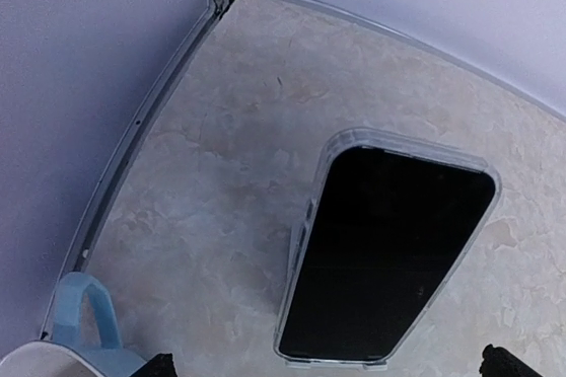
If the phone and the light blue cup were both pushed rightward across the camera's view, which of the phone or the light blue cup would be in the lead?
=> The phone
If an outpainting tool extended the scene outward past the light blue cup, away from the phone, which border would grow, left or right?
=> Left
